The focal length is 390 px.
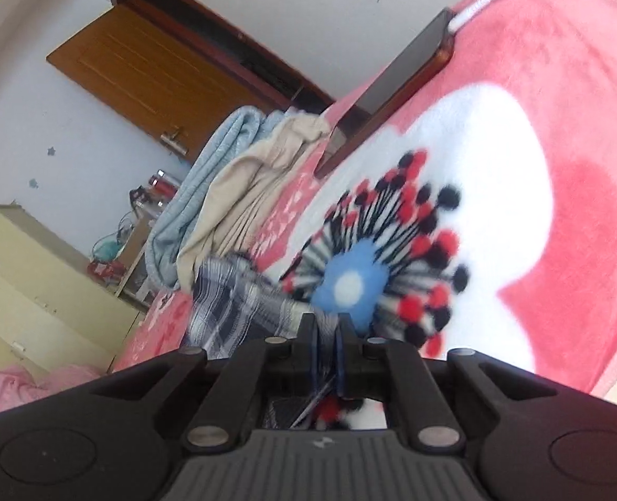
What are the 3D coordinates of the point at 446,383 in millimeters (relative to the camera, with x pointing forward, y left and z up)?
(80, -30, -30)

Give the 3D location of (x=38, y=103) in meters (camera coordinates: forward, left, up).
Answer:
(2.241, 2.021, 1.070)

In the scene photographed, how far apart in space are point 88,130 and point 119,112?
1.057 ft

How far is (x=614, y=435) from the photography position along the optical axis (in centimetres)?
4.7

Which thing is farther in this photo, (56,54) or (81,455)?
(56,54)

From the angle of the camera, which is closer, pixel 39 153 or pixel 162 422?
pixel 162 422

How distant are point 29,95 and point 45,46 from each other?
411 millimetres

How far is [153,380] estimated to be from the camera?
3.04 inches

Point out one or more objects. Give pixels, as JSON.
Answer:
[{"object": "plaid garment", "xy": [232, 302]}, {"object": "phone", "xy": [395, 76]}]

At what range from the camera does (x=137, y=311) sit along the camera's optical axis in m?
2.208

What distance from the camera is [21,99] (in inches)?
86.10

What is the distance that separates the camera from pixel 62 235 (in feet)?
7.626

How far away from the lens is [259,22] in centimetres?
140.7

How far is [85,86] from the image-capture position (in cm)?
222.6

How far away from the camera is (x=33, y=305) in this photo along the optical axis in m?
2.017

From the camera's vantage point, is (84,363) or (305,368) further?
(84,363)

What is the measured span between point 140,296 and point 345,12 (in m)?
1.914

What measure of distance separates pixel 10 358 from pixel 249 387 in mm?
2789
